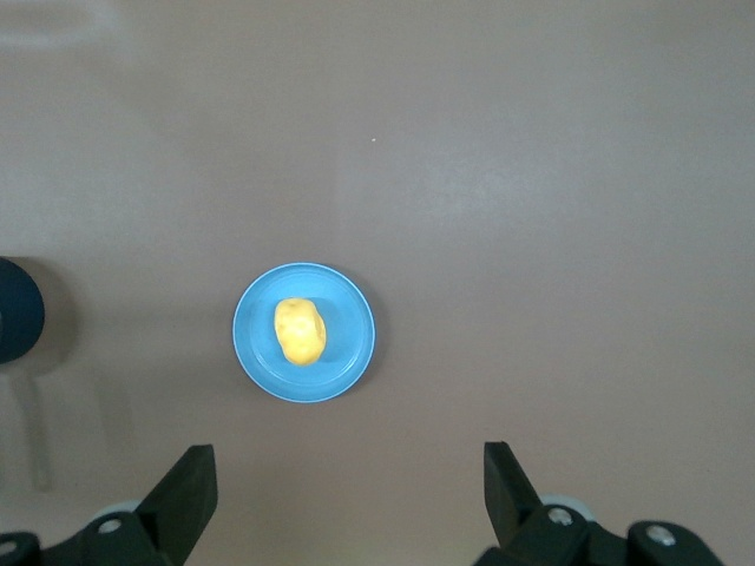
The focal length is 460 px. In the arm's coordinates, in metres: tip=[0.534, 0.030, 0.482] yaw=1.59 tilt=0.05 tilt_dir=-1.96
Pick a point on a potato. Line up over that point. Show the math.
Potato: at (301, 331)
Going straight down, the gripper lands at: (385, 294)
Gap right in the image: about -0.110 m
Gap up in the image: about -0.042 m
Image right, in the arm's axes = (cos(yaw), sin(yaw)) = (cos(1.59), sin(1.59)) = (-0.019, 1.000)
Image up, in the arm's axes = (-sin(yaw), cos(yaw)) = (-1.000, -0.019)
Move = gap right * image right + gap up * image up = -0.110 * (-0.019, 1.000) + (-0.042) * (-1.000, -0.019) = (0.044, -0.109) m
Goal = tip + move = (0.534, 0.030) + (0.044, -0.109) = (0.578, -0.079) m
Length of the move = sqrt(0.044^2 + (-0.109)^2) = 0.118 m
Lined up to begin with (within 0.02 m)? 0.118 >= 0.02, so no
